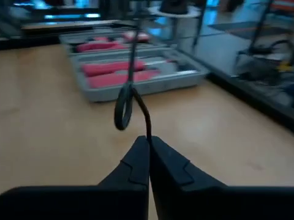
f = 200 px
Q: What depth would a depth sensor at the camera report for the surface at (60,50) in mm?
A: 411 mm
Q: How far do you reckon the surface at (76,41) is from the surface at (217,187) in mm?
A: 427 mm
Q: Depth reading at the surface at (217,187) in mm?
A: 39 mm
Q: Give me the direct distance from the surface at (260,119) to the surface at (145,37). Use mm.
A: 293 mm
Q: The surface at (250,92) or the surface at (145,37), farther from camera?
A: The surface at (145,37)
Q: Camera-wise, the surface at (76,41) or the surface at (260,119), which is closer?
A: The surface at (260,119)
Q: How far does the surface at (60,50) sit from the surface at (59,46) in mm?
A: 22 mm
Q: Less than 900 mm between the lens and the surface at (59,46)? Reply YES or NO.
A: YES
